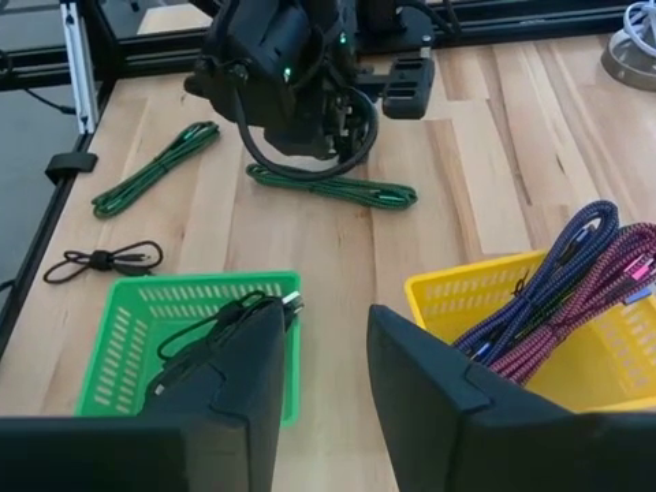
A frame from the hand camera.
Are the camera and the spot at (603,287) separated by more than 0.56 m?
No
